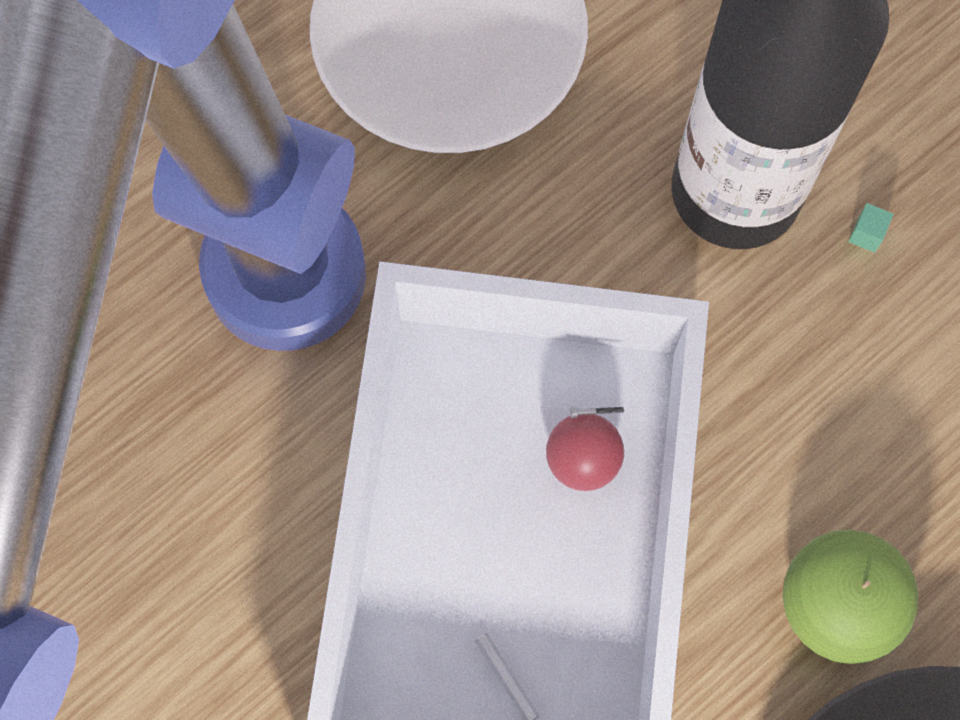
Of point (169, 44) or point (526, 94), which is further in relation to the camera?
point (526, 94)

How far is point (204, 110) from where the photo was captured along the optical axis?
71.2cm

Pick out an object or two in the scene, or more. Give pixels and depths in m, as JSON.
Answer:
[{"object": "bolt", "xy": [594, 411], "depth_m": 0.977}, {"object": "ball", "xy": [585, 452], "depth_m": 0.965}]

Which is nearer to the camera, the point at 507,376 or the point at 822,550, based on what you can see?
the point at 822,550

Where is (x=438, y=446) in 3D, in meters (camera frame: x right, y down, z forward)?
(-0.026, 0.055, 1.014)

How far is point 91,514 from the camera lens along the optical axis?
3.291 ft

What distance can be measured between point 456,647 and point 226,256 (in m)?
0.284

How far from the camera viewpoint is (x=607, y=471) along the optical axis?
97.1 centimetres

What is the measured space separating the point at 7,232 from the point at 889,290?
2.079 ft

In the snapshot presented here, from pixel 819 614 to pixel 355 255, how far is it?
359mm

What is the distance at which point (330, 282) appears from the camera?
1.012m

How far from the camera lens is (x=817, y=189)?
1.070m

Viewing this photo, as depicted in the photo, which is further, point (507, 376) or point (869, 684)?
point (507, 376)

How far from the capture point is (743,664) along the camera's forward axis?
38.46 inches

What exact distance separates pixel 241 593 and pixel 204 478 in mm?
77

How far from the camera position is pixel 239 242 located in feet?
2.905

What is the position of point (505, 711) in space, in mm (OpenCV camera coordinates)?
(15, 211, 965)

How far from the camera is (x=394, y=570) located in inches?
38.99
